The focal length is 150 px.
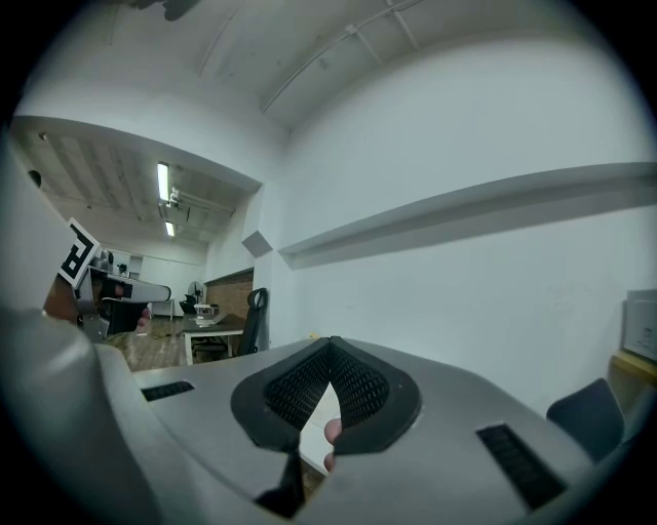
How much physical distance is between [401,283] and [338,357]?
0.710 m

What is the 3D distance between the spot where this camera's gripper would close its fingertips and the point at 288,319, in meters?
1.216

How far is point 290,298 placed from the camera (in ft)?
4.088

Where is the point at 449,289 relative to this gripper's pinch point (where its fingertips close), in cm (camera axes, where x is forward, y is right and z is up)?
(46.0, 52.1, -6.5)

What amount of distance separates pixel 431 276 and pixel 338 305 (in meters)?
0.554

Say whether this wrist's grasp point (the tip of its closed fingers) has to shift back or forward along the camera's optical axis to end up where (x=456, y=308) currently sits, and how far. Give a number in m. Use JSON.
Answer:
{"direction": "forward", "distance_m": 0.426}

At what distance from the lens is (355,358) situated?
0.080 metres

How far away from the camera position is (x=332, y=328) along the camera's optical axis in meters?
0.943

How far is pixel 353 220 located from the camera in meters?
0.764

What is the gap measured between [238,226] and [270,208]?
147.8cm

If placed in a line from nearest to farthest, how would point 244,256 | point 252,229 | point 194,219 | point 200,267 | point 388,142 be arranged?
point 388,142, point 252,229, point 244,256, point 194,219, point 200,267

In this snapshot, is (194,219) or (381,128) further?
(194,219)

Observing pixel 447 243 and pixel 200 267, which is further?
pixel 200 267

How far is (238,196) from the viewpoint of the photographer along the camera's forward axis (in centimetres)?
284.6

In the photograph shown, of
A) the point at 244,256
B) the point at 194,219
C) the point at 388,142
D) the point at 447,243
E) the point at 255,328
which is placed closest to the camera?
the point at 447,243

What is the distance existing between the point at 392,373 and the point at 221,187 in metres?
3.681

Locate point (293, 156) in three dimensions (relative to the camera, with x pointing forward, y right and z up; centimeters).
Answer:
(139.4, -37.7, 109.3)

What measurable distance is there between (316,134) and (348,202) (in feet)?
3.107

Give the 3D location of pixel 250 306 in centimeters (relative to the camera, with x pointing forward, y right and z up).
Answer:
(100.8, -55.8, -31.1)

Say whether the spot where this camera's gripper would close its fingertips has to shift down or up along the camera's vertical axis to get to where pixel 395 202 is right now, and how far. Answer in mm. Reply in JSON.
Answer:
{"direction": "up", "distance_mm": 316}

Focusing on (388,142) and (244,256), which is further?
(244,256)

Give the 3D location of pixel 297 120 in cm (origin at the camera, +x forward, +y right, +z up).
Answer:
(148.5, -39.8, 174.1)

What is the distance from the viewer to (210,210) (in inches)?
122.63

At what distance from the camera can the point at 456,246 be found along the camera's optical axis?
1.872 feet

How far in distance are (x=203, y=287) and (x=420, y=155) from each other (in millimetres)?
6686

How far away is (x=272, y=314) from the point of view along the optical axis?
1116 millimetres

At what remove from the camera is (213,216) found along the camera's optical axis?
3.453 meters
